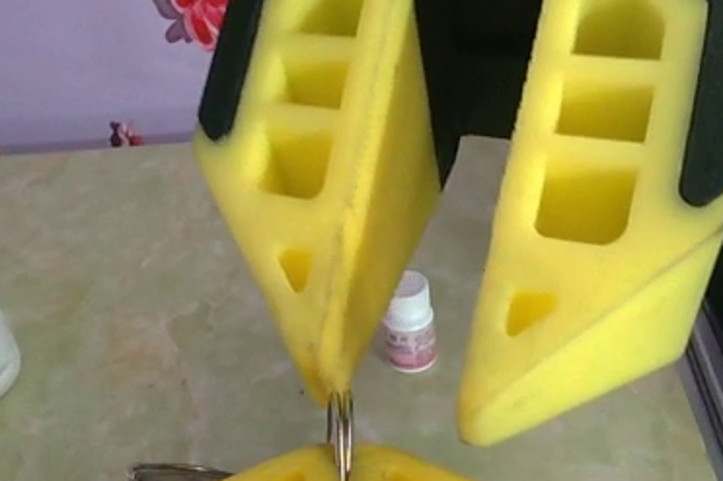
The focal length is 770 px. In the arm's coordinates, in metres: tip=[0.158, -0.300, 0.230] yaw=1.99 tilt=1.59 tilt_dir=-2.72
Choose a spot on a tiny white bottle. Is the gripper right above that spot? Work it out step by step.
Tiny white bottle: pixel (410, 353)
Where the gripper would land: below the image
Offset right in the image ~ 0.002 m
Offset up in the image ~ 0.258 m
Image right, in the arm's axes = (cos(yaw), sin(yaw)) = (cos(1.99), sin(1.99)) = (-0.407, 0.913)
Image up, in the arm's axes = (-sin(yaw), cos(yaw)) = (-0.913, -0.407)
Move = offset right * image right + offset up * image up = 0.002 * (-0.407, 0.913) + 0.258 * (-0.913, -0.407) = (-0.236, -0.103) m
Goal = tip + move = (0.158, -0.300) + (-0.236, -0.103) = (-0.078, -0.403) m
Length of the move = sqrt((-0.236)**2 + (-0.103)**2) = 0.257 m
Lined up (within 0.02 m)? 0.257 >= 0.02, so no
